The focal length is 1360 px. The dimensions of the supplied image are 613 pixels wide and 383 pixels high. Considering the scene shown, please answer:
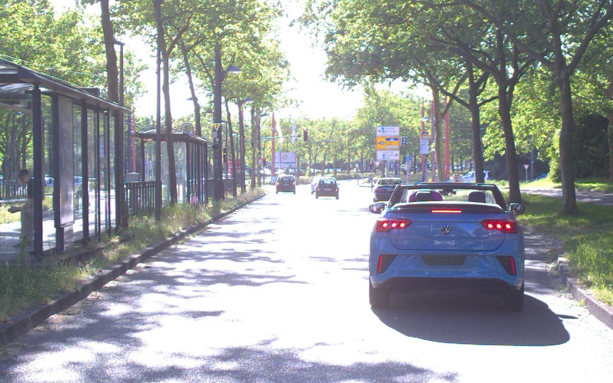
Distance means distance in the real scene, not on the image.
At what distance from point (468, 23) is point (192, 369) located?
4107 centimetres

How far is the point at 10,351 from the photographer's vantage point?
1141cm

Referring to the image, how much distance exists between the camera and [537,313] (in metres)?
15.3

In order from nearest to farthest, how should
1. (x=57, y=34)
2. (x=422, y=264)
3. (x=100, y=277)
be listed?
(x=422, y=264) → (x=100, y=277) → (x=57, y=34)

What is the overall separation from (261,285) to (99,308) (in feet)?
12.1

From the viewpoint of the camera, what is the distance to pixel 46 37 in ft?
215

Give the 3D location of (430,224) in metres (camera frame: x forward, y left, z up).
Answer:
(14.61, -1.34, -0.35)

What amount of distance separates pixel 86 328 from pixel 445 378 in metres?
4.32

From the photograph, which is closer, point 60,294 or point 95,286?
point 60,294

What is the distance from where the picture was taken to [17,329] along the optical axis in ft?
39.2

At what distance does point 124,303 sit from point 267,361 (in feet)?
15.9

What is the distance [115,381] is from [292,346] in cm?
257

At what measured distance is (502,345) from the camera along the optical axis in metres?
12.3

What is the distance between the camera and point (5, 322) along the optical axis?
12.2m

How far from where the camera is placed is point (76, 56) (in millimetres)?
79042

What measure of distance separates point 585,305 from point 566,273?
5.22 m

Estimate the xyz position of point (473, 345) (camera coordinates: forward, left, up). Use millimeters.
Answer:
(12385, -1523, -1393)

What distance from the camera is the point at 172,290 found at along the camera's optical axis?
17.5m

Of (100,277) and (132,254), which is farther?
(132,254)

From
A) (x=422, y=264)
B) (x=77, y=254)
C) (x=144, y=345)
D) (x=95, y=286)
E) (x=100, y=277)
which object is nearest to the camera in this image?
(x=144, y=345)

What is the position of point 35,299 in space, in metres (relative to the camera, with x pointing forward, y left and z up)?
(13.82, 2.76, -1.09)

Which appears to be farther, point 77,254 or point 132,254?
point 132,254

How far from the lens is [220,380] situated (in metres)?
9.98
